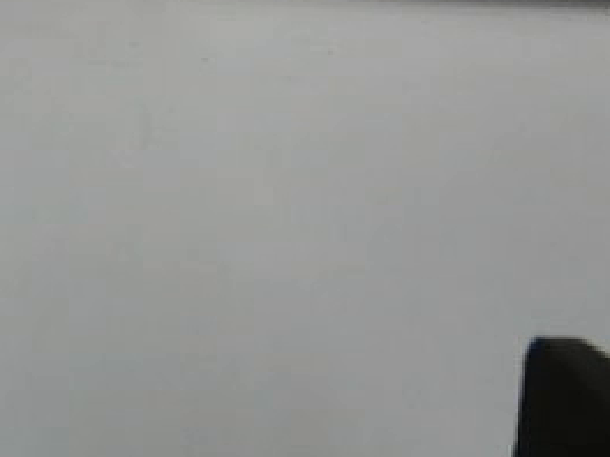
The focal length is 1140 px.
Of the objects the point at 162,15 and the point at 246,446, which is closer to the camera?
the point at 246,446

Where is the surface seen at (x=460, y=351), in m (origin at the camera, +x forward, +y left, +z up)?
(0.376, -0.049, -0.039)

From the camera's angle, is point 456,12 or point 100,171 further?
point 456,12

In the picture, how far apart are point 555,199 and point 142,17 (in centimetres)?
17.1

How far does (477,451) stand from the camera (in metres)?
0.355

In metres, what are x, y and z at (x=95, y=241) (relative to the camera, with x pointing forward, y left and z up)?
(0.377, 0.070, -0.004)

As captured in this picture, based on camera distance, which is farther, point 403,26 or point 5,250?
point 403,26

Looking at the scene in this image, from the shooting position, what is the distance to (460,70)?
45.3cm

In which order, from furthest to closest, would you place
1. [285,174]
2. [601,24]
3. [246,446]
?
[601,24] > [285,174] > [246,446]

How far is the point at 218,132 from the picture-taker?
0.415 m

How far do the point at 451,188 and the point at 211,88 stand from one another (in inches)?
3.77

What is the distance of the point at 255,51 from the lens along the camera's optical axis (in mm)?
447

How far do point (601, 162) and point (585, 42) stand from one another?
6.5 centimetres

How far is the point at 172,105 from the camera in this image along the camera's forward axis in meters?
0.420

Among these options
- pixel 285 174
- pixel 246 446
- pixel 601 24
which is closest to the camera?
pixel 246 446

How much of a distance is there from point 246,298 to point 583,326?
11.1 centimetres

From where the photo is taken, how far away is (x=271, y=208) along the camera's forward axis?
1.303ft

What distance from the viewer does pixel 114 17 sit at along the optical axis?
44.3 cm

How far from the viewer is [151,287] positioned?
0.370 m

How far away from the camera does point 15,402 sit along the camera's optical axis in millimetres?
337

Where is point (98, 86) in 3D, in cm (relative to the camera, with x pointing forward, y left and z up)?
(42.0, 7.7, 5.3)

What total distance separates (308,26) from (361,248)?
0.107m
